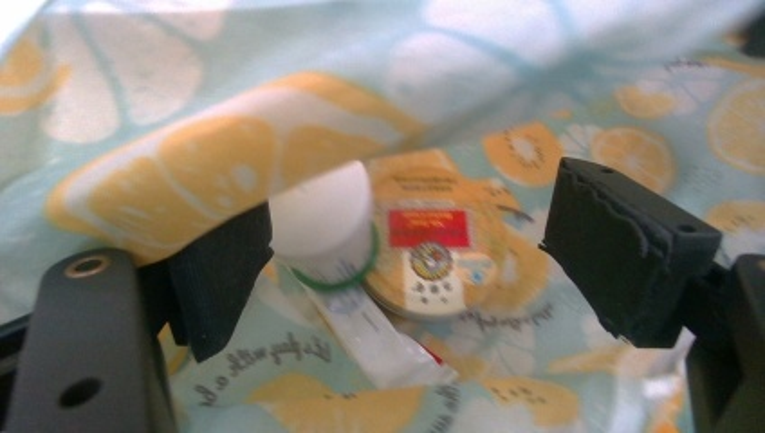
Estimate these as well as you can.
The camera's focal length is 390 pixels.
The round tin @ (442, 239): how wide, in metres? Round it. 0.06
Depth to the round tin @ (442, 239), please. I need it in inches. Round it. 7
